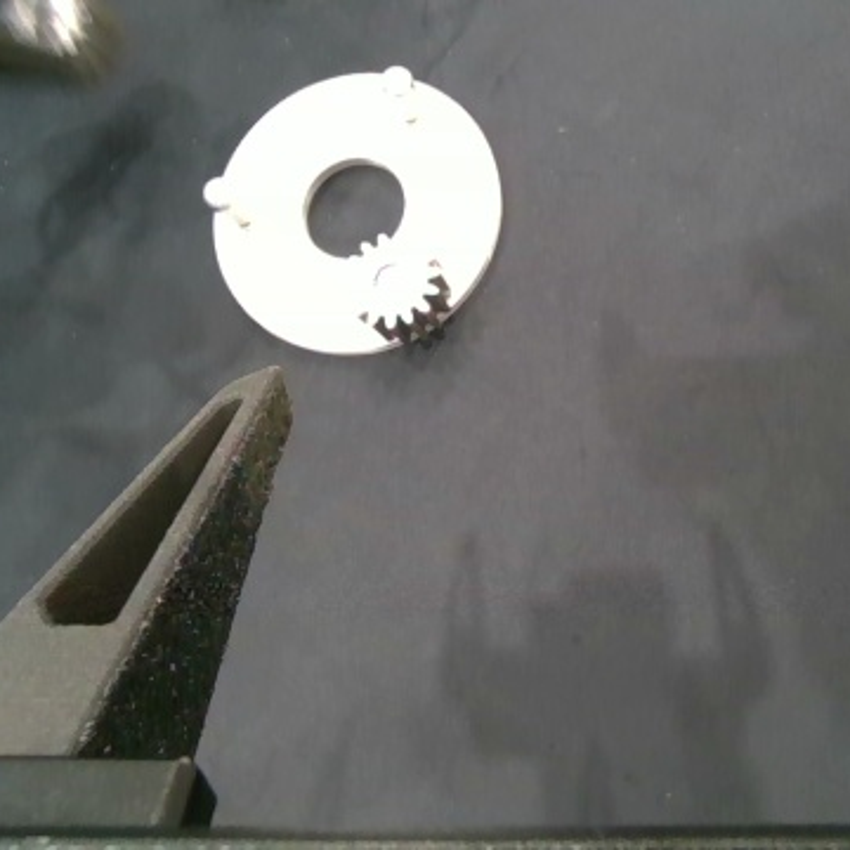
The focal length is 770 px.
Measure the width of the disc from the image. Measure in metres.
0.138
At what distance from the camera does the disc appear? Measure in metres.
0.350
